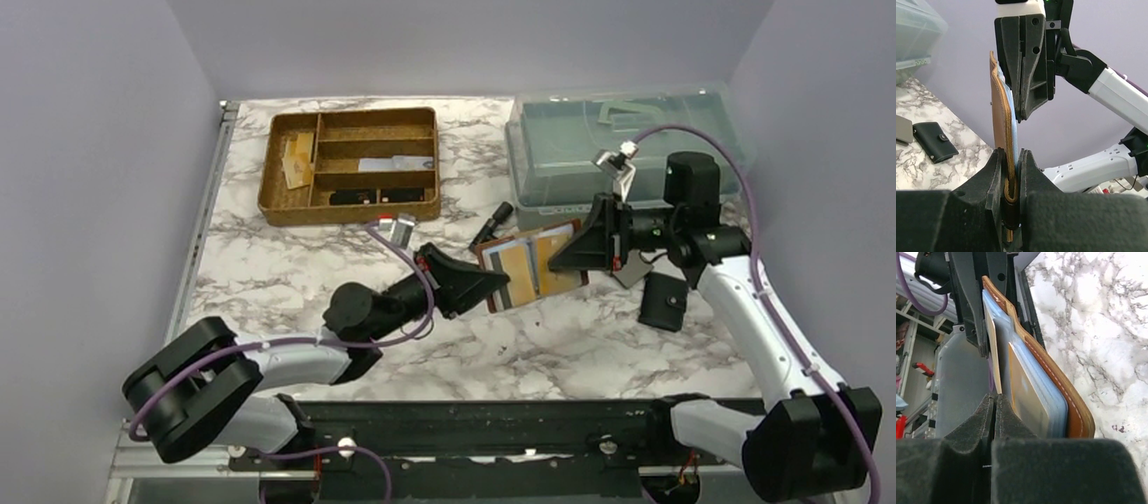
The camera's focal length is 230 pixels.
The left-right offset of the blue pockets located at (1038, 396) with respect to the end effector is 0.021m to the right.
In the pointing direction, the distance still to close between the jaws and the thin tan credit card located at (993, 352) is 0.052m.
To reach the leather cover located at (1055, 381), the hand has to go right.
